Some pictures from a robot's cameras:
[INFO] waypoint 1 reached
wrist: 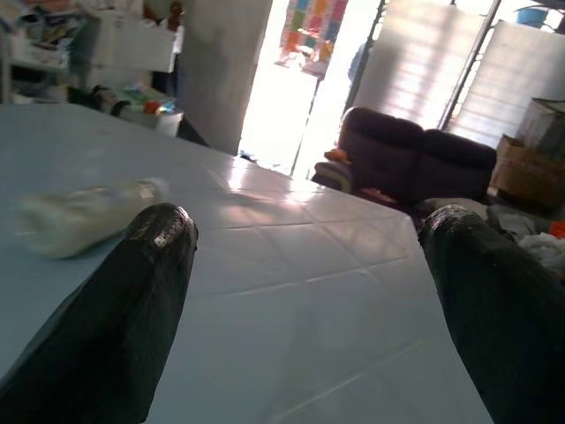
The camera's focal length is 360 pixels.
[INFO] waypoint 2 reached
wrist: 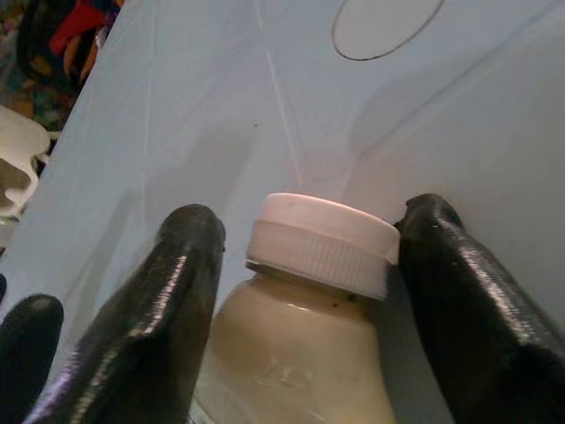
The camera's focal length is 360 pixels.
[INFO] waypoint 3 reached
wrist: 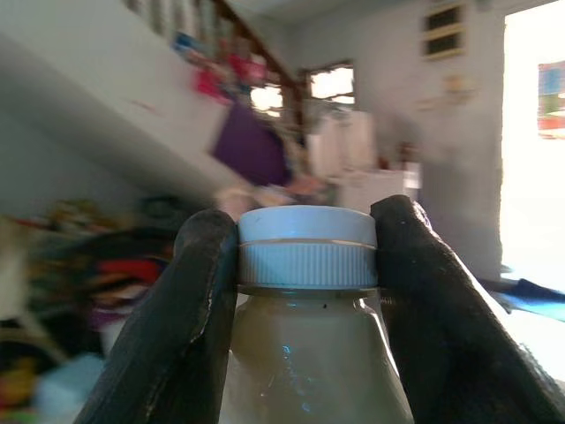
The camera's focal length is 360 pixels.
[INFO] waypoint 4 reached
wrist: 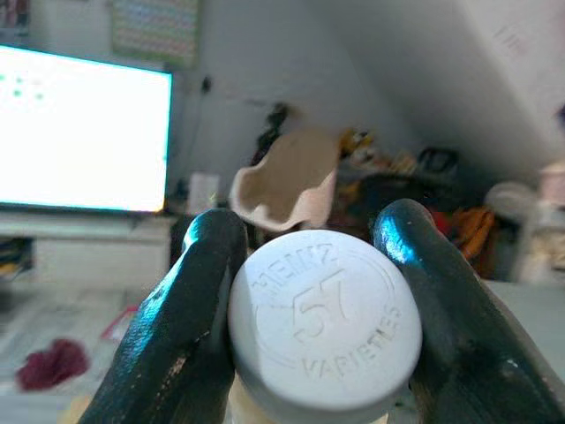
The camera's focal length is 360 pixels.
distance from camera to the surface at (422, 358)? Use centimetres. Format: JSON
{"result_cm": 6.5}

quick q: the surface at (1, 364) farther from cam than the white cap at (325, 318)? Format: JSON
{"result": true}

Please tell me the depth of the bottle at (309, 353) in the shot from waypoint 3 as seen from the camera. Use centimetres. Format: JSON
{"result_cm": 7.8}

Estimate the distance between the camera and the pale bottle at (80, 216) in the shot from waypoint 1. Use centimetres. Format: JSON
{"result_cm": 24.9}

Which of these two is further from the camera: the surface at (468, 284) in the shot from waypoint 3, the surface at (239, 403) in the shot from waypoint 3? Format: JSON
{"result": "surface at (239, 403) in the shot from waypoint 3"}

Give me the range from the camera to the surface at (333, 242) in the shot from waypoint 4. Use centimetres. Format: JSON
{"result_cm": 7.9}

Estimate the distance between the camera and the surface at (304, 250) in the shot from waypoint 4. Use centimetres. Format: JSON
{"result_cm": 7.6}

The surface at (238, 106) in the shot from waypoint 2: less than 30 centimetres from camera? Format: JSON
{"result": true}

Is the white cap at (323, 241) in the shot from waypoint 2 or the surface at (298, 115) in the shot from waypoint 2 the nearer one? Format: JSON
{"result": "white cap at (323, 241) in the shot from waypoint 2"}

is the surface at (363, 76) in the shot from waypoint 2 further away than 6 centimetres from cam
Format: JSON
{"result": true}

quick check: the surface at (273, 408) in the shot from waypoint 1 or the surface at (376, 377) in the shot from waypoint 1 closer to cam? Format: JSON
{"result": "surface at (273, 408) in the shot from waypoint 1"}

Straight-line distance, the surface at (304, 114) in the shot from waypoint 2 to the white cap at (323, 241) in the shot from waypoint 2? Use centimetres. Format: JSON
{"result_cm": 7.8}

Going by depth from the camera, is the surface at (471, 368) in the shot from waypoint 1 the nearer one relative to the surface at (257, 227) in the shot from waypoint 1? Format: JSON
{"result": true}

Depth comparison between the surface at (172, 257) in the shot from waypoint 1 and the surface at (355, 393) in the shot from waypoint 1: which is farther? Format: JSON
{"result": "surface at (355, 393) in the shot from waypoint 1"}

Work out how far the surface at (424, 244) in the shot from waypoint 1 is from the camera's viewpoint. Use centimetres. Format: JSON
{"result_cm": 10.0}

